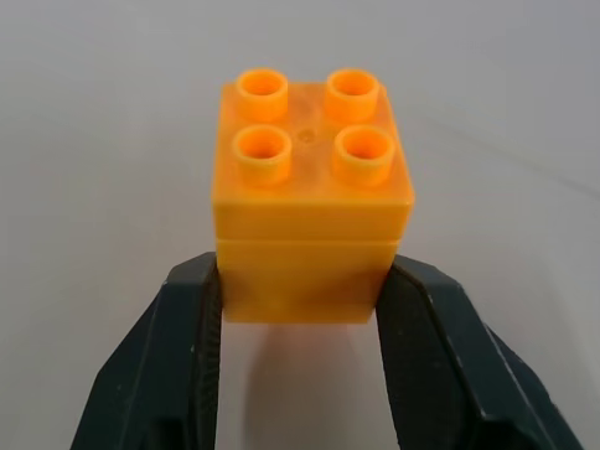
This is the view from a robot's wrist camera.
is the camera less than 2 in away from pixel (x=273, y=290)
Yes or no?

No

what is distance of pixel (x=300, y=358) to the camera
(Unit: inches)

Approx. 4.1 in

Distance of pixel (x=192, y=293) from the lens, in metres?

Approx. 0.075 m

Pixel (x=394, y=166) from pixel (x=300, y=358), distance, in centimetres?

Approx. 4.7 cm

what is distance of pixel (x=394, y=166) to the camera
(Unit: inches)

Approx. 3.3 in

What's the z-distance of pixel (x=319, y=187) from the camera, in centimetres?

Approx. 7.8 cm

